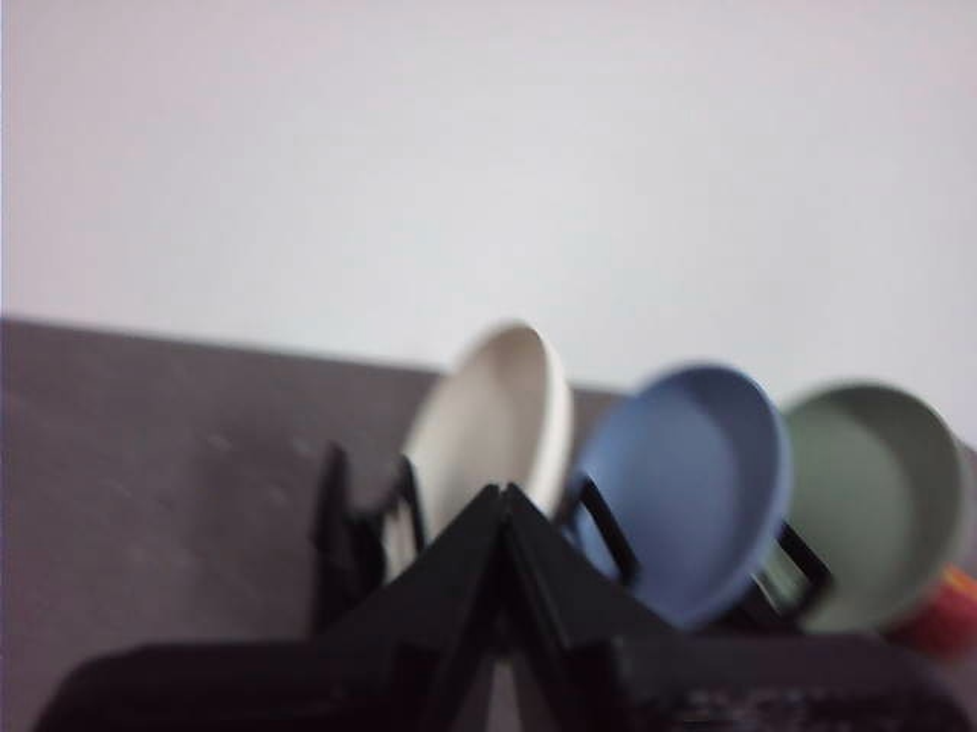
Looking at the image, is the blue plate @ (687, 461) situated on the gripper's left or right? Hmm, right.
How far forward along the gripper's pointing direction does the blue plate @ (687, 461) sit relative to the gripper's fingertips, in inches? About 13.8 in.
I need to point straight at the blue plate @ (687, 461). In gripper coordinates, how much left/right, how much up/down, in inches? The gripper should go 5.4 in to the right and 6.8 in down.
